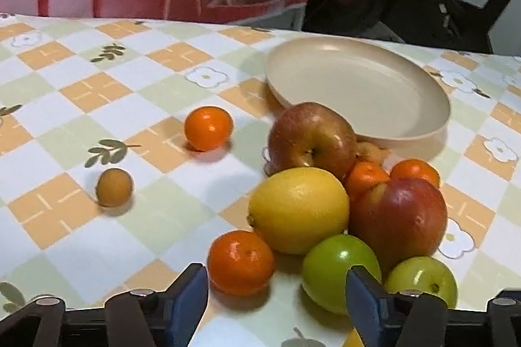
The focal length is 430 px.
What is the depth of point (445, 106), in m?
0.422
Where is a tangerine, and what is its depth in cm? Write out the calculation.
Location: (241, 262)
Edges: (241, 230), (241, 298)
Size in the image = 298 − 230 = 68 px
Physical size ≈ 4.0 cm
Distance from the camera = focal length × physical size / size in the image = 430 × 4.0 / 68 = 25.3 cm
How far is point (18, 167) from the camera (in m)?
0.303
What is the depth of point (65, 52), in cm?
44.1
